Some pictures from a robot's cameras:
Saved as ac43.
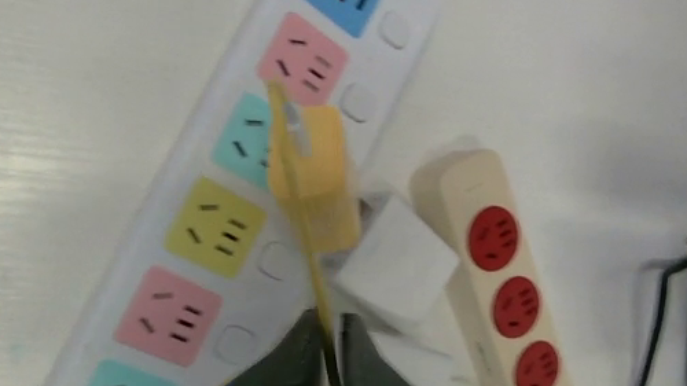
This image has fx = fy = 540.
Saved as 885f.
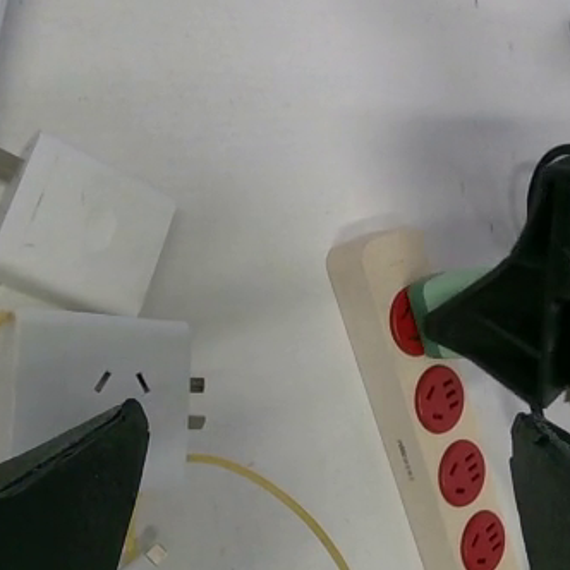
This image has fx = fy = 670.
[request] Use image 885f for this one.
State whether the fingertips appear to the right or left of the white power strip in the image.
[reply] left
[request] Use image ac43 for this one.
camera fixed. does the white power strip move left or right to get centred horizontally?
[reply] right
